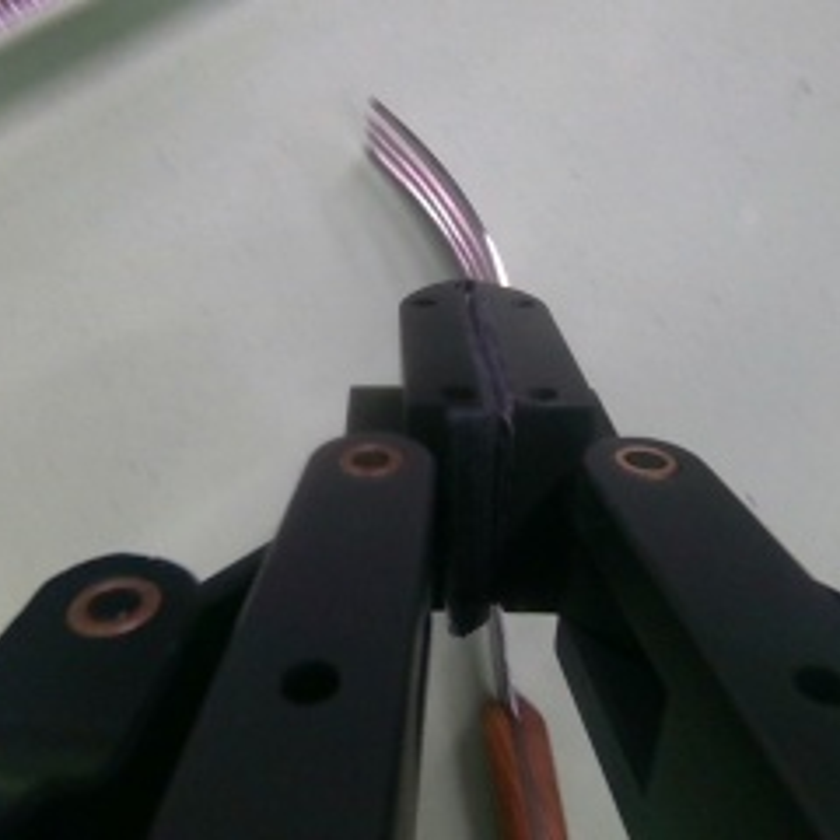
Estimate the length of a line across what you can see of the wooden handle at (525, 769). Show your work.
Actual size ≈ 1.1 cm
Edge pixels: (491, 776), (549, 765)
Size in the image = √((549 - 491)² + (776 - 765)²) = 59 px
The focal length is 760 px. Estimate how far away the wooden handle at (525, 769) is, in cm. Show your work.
Distance from the camera = focal length × actual size / size in the image = 760 × 1.1 / 59 = 14.2 cm
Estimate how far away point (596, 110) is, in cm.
16.0
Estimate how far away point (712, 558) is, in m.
0.067
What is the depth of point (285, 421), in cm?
13.3
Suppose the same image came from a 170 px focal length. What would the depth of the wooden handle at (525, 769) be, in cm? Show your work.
Distance from the camera = focal length × actual size / size in the image = 170 × 1.1 / 59 = 3.2 cm
